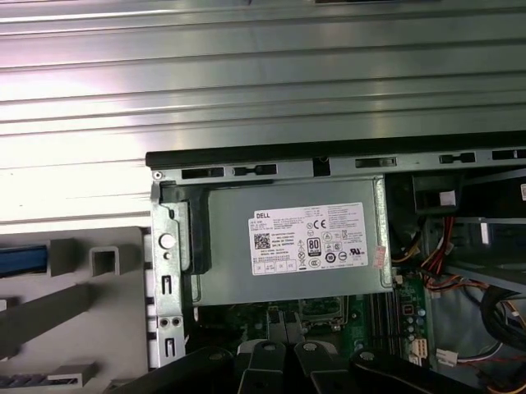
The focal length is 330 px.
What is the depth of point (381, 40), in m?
0.390
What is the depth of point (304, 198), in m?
0.217
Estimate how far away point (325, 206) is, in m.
0.217
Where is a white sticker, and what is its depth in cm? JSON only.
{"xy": [322, 237], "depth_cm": 21.7}
